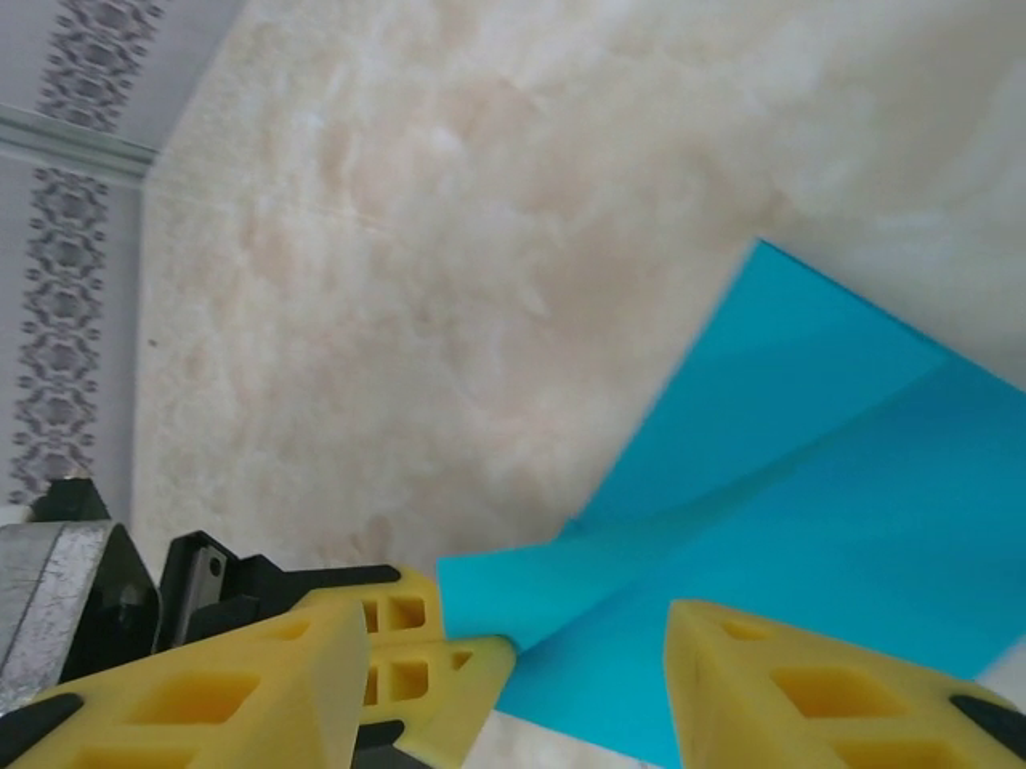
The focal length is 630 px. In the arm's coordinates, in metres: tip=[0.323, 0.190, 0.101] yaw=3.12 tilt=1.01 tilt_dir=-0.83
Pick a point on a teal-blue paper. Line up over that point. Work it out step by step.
Teal-blue paper: at (874, 529)
Going straight down, the gripper lands at: (781, 586)
Gap right in the image ≈ 0.023 m
Gap up in the image ≈ 0.013 m
Image right, in the arm's axes = (cos(yaw), sin(yaw)) = (cos(3.12), sin(3.12)) = (-1.000, 0.022)
Image up, in the arm's axes = (-sin(yaw), cos(yaw)) = (-0.022, -1.000)
Move = gap right × image right + gap up × image up = 0.023 × (-1.000, 0.022) + 0.013 × (-0.022, -1.000) = (-0.023, -0.012) m
Goal = tip + move = (0.323, 0.190) + (-0.023, -0.012) = (0.300, 0.178) m
Length of the move = √((-0.023)² + (-0.012)²) = 0.026 m
Lined up to begin with (within 0.02 m)? 0.026 ≥ 0.02, so no
